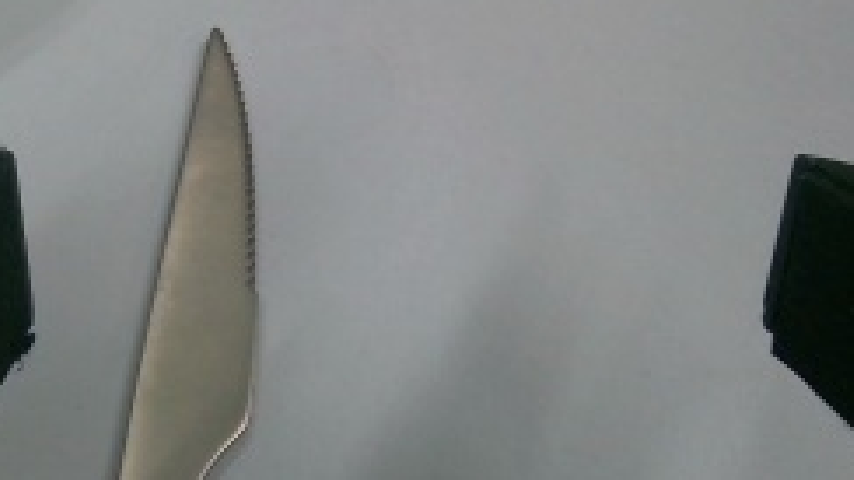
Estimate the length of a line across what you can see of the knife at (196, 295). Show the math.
Actual size ≈ 2.0 cm
Opposite edges: (154, 287), (256, 307)
Size in pixels = √((256 − 154)² + (307 − 287)²) = 104 px
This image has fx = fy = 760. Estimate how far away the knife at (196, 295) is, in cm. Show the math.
Depth = focal length × actual size ÷ size in pixels = 760 × 2.0 ÷ 104 = 14.6 cm
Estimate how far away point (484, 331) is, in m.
0.152
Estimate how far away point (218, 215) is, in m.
0.160
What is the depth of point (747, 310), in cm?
16.2
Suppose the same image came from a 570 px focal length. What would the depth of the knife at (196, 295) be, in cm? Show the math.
Depth = focal length × actual size ÷ size in pixels = 570 × 2.0 ÷ 104 = 11.0 cm
